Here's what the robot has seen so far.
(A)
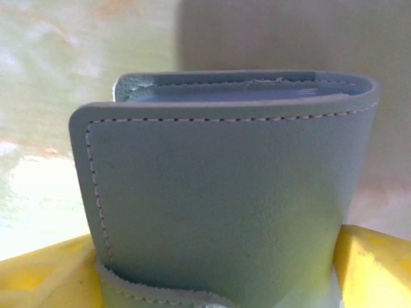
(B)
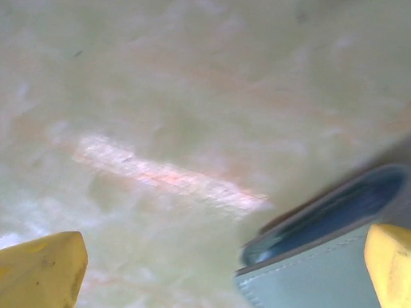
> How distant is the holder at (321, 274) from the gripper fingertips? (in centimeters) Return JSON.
{"estimate_cm": 4.7}
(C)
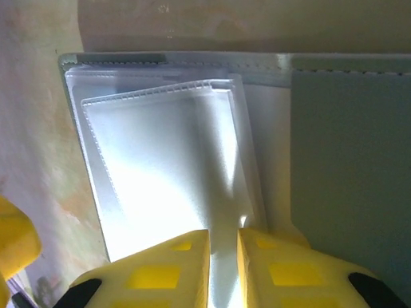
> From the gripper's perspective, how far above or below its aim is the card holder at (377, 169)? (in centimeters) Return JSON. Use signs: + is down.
{"down_cm": -3.7}
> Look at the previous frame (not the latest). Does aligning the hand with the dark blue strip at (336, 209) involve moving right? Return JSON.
{"estimate": true}
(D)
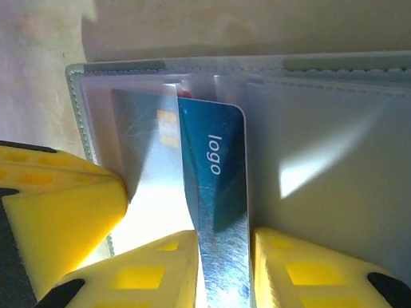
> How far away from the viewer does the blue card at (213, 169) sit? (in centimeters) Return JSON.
{"estimate_cm": 8.4}
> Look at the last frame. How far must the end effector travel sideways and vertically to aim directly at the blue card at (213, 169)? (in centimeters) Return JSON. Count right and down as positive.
{"right_cm": -0.3, "down_cm": -2.5}
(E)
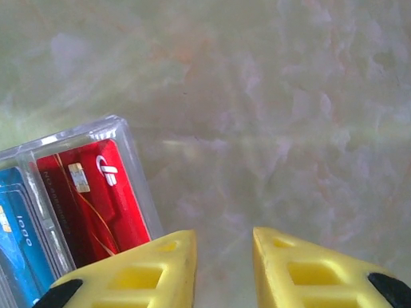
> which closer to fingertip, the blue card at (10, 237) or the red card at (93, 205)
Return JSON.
{"estimate": "red card"}
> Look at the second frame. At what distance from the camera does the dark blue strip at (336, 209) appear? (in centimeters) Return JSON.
{"estimate_cm": 11.8}
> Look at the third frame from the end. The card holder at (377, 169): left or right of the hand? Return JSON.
{"estimate": "right"}
